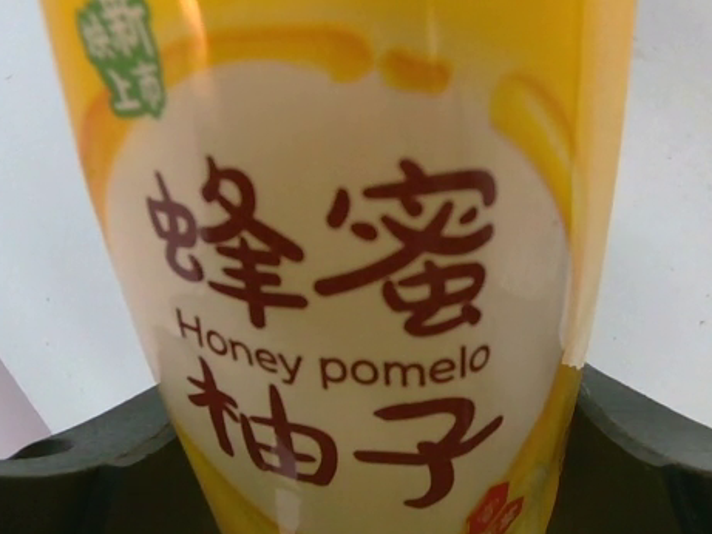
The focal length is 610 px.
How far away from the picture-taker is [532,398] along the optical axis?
0.069 metres

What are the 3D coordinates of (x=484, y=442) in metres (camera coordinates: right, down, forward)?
(0.014, 0.020, 0.067)

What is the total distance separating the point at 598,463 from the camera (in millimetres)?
82

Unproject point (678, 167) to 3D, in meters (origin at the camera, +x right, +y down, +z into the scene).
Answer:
(0.139, -0.043, 0.248)

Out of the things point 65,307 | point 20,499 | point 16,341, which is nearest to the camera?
point 20,499

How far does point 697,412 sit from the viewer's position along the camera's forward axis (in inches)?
10.34

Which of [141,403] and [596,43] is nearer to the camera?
[596,43]

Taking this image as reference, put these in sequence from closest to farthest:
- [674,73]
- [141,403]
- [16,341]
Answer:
[141,403] < [674,73] < [16,341]

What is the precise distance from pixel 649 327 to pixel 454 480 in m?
0.235

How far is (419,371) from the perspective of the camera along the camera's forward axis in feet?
0.199

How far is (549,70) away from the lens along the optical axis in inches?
2.07

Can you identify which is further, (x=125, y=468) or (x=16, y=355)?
(x=16, y=355)

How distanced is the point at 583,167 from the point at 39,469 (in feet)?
0.210

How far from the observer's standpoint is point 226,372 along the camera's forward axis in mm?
65

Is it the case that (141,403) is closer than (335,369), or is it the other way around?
(335,369)

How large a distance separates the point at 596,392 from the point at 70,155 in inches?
19.96

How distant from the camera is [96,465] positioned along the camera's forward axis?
0.222 ft

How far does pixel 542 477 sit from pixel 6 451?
2.290ft

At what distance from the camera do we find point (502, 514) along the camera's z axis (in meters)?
0.076

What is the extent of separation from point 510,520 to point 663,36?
23.6cm

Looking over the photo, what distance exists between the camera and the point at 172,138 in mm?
53

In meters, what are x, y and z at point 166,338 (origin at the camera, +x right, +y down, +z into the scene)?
(-0.021, 0.008, 0.069)
